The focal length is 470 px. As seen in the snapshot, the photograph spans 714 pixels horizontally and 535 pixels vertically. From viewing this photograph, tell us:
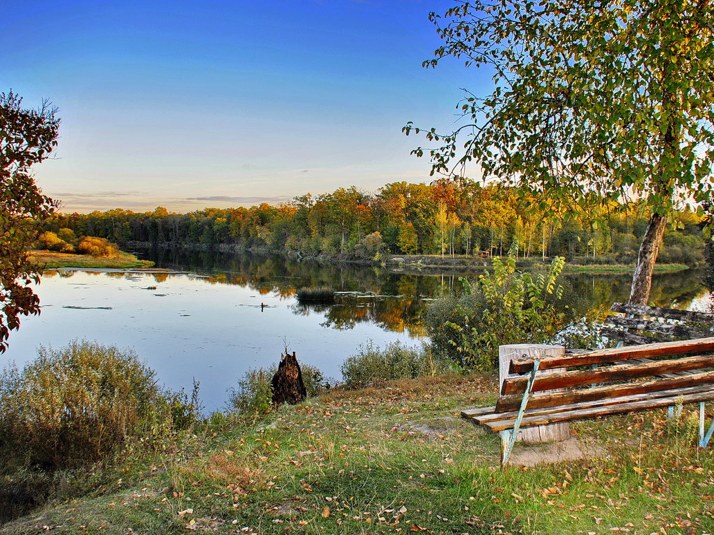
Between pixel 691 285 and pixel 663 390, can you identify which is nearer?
pixel 663 390

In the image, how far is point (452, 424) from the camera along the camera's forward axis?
634 cm

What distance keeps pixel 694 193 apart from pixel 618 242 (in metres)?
71.3

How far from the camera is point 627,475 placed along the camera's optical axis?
4.15 m

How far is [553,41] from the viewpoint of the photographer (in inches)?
285

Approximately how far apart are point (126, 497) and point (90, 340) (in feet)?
56.3

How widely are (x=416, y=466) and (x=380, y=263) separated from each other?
69.8m

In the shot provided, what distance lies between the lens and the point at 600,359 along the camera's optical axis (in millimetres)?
3907

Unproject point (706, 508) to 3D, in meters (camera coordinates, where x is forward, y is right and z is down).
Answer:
(3.57, 2.66, 1.84)

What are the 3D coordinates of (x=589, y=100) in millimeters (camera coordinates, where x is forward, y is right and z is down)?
(5425, 2685, -1925)

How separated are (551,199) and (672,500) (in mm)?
3602

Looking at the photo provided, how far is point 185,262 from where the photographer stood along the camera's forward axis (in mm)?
73308

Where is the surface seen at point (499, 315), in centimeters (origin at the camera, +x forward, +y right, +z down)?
(1162, 352, 119)

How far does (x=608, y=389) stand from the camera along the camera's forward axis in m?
4.30

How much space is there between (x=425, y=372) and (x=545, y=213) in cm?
753

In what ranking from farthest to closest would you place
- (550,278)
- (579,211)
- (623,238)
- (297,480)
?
(623,238)
(550,278)
(579,211)
(297,480)

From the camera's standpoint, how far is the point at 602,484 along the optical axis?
4.02 metres

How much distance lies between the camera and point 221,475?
4480mm

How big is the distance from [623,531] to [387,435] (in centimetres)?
311

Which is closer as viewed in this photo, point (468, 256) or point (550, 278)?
point (550, 278)

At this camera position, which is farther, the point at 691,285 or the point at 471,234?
the point at 471,234

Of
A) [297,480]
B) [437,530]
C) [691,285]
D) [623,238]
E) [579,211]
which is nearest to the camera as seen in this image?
[437,530]

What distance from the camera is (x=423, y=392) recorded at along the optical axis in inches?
363
